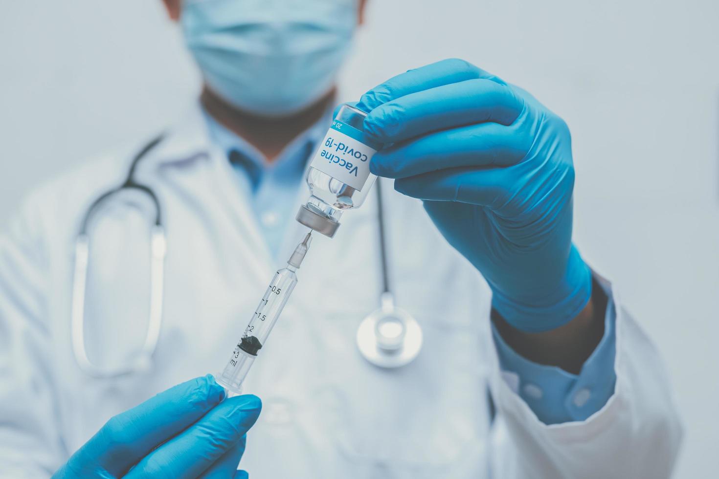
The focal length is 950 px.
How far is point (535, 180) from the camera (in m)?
0.473
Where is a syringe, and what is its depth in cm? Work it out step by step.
Location: (261, 321)
Endpoints: (227, 395), (310, 231)
Size in pixels = √((310 - 227)² + (395 - 231)²) = 184 px
Real size ≈ 9.4 cm
Distance from the camera = focal length · real size / size in pixels = 950 · 9.4 / 184 = 48.5 cm
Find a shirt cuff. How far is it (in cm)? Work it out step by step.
Location: (561, 383)
Endpoints: (512, 388), (613, 367)
Size in pixels = √((613 - 512)² + (388 - 367)²) = 103 px
Real size ≈ 5.6 cm
Distance from the camera = focal length · real size / size in pixels = 950 · 5.6 / 103 = 51.7 cm
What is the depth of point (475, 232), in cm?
50.2
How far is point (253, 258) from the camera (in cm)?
58.6
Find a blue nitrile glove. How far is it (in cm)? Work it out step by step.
Location: (486, 182)
Endpoints: (411, 70), (577, 314)
Size in pixels = √((577 - 411)² + (314 - 70)²) = 295 px
Real size ≈ 14.6 cm
Distance from the camera = focal length · real size / size in pixels = 950 · 14.6 / 295 = 47.0 cm
